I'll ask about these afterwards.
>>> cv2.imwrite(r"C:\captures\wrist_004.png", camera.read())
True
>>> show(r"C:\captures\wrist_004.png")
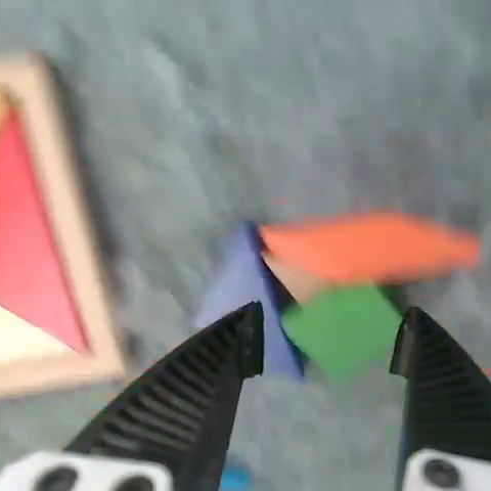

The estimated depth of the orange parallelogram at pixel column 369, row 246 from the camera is 6.3 in.
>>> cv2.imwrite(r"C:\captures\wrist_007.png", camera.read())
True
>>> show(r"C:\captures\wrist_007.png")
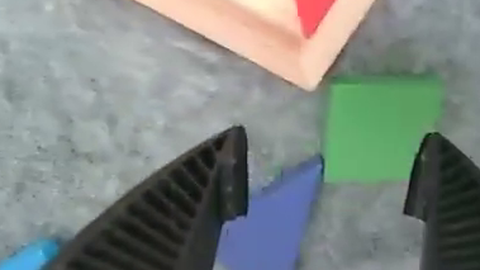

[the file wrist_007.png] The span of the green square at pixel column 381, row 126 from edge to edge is 1.4 in.
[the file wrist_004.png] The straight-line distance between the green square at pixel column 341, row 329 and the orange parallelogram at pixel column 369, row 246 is 1.3 in.
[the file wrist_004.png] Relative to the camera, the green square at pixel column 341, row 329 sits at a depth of 6.5 in.
